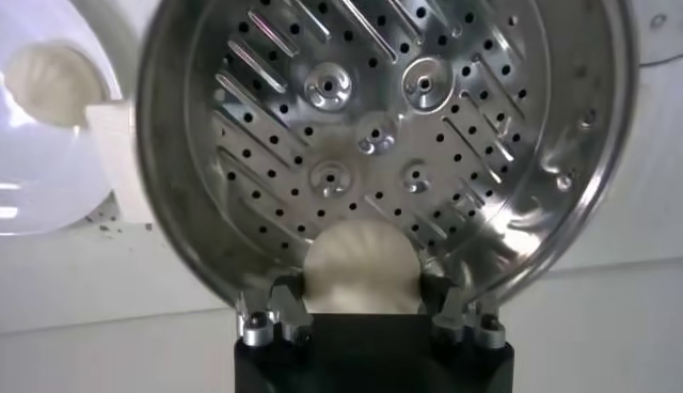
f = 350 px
Looking at the point at <372, 329> and the point at <281, 38>, the one further back is the point at <281, 38>.
The segment joining the point at <355, 339> and the point at <342, 154> has a length of 159 mm.
Measured from the camera, the point at <352, 195> is 295 mm away.
The range from the camera to the point at <248, 176> is 278 mm.
Looking at the point at <603, 82> and the point at <355, 339>, the camera sits closer to the point at <355, 339>.
The estimated distance from the point at <372, 329> to the point at <281, 38> is 190 mm.
Measured in 3D, the distance from the point at <603, 82> to the point at <352, 195> is 187 mm.
